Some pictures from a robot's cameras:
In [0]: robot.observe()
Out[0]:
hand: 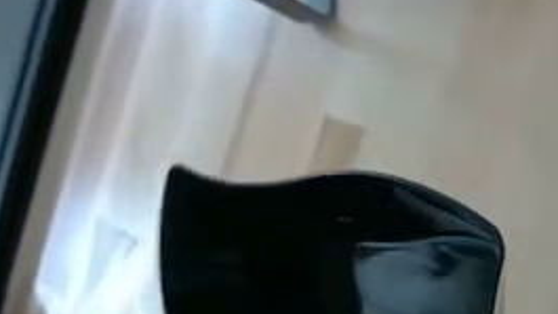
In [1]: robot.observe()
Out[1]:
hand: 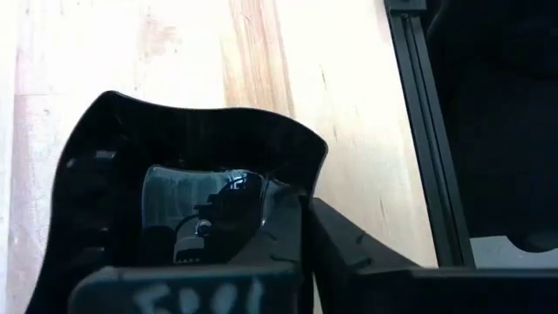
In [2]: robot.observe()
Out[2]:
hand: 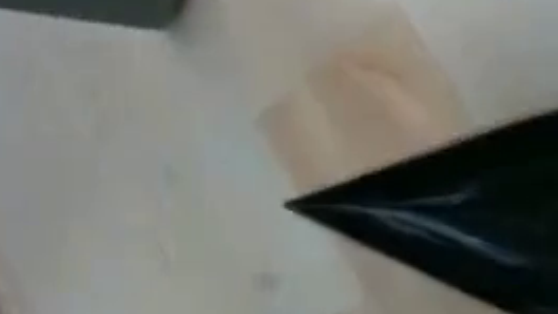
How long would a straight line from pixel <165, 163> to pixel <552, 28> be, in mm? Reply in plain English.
It's about 99 mm.

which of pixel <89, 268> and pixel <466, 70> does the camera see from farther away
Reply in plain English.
That would be pixel <89, 268>.

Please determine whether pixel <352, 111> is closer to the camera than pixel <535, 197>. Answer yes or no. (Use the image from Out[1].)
Yes.

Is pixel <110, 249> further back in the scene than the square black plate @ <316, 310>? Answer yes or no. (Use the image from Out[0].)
Yes.

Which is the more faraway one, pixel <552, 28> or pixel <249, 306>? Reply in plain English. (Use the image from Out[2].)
Pixel <249, 306>, it's more distant.

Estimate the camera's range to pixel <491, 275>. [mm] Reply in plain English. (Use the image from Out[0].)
About 129 mm.

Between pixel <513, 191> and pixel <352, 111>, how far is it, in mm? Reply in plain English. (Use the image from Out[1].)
That's roughly 310 mm.

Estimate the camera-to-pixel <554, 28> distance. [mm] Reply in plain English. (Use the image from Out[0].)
Around 294 mm.

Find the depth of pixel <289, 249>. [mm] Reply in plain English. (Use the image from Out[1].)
66 mm from the camera.

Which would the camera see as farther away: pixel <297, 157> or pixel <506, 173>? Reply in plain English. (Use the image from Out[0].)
Looks like pixel <297, 157>.

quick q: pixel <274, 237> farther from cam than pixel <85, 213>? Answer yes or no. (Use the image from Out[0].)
No.

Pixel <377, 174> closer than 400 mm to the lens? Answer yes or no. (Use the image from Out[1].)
Yes.

